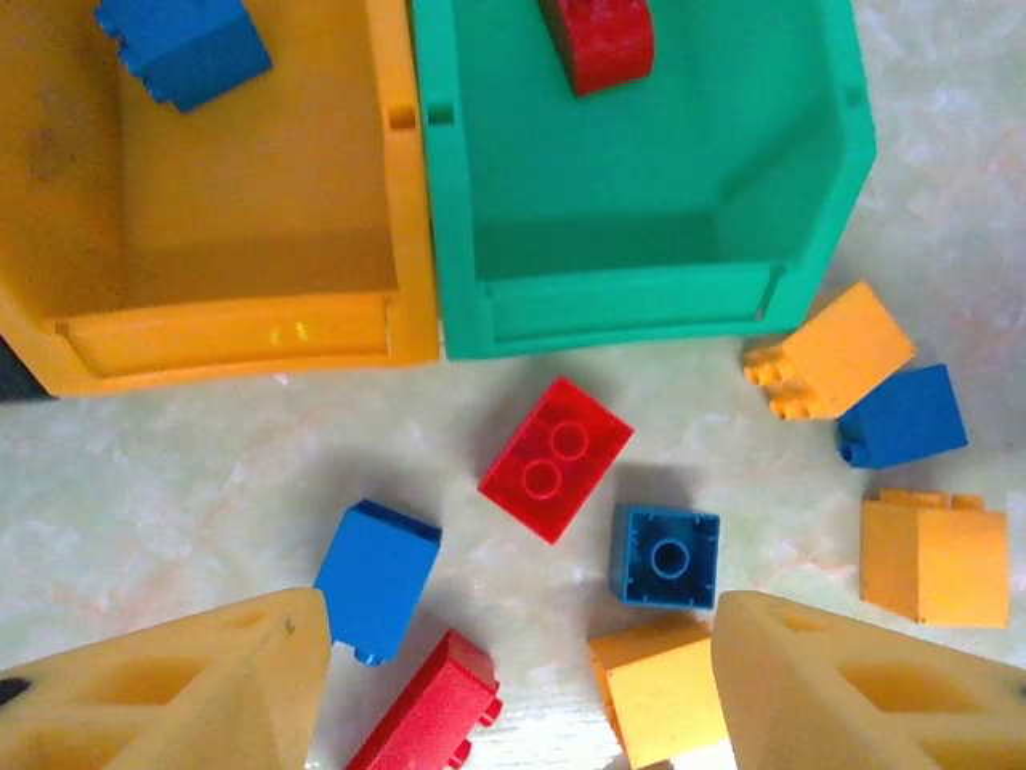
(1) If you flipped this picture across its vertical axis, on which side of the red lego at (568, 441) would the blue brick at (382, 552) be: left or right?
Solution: Right.
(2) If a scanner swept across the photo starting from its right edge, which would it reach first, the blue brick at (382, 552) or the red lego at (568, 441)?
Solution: The red lego.
